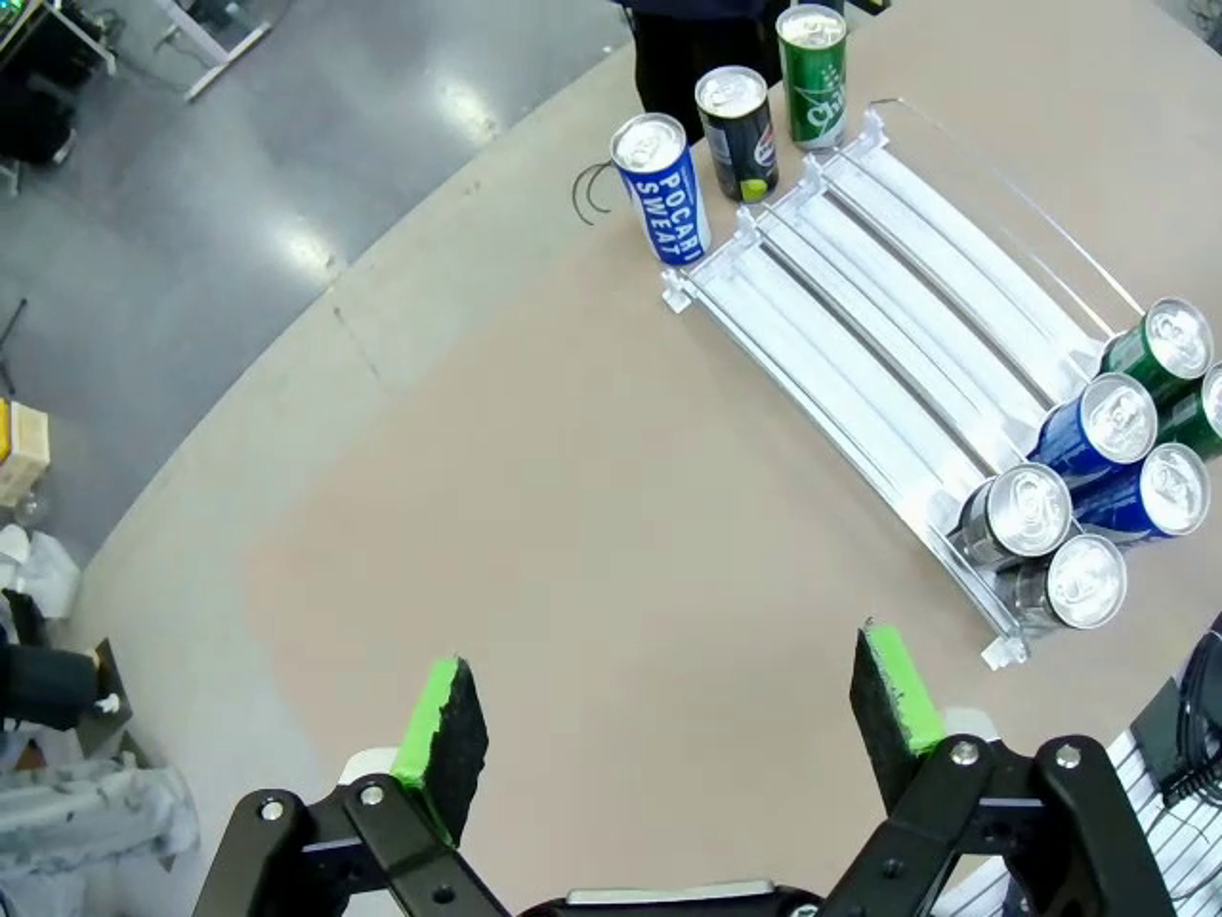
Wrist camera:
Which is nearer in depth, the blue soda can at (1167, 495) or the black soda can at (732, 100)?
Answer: the blue soda can
